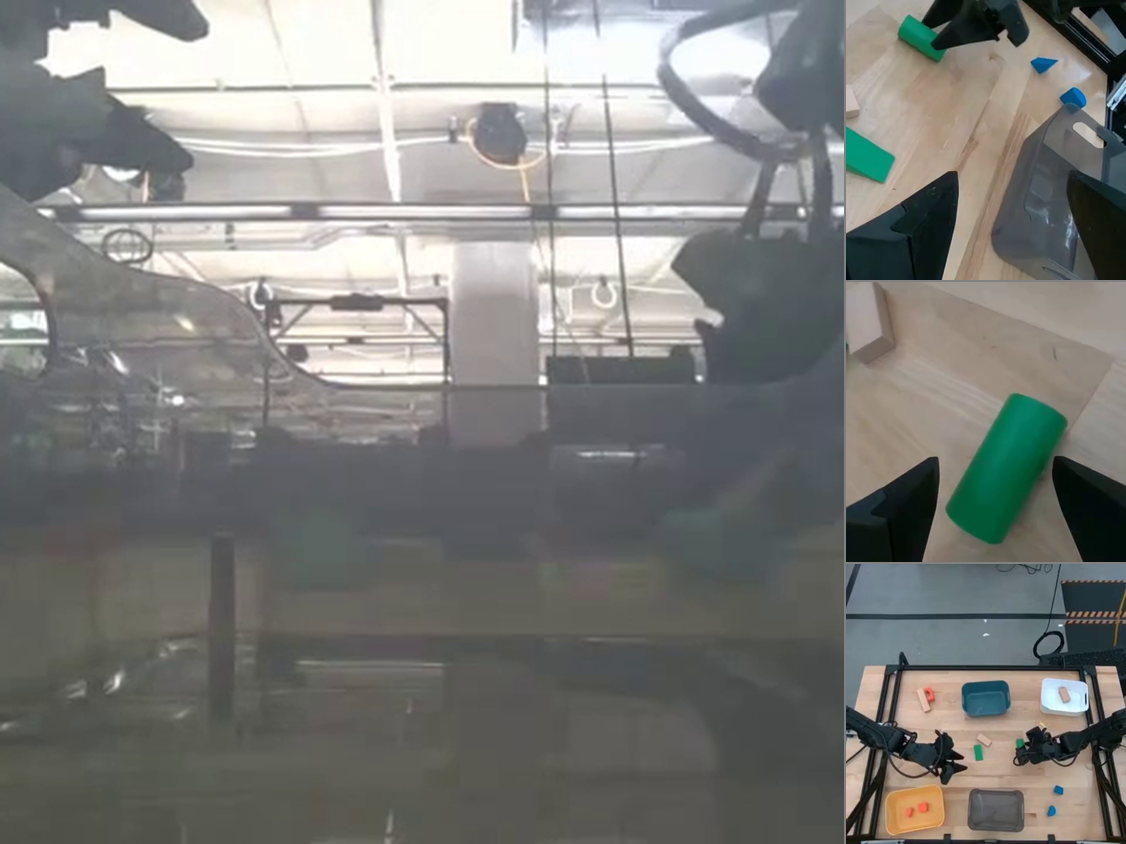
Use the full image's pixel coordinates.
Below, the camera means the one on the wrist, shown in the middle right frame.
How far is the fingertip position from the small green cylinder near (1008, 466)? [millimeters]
11 millimetres.

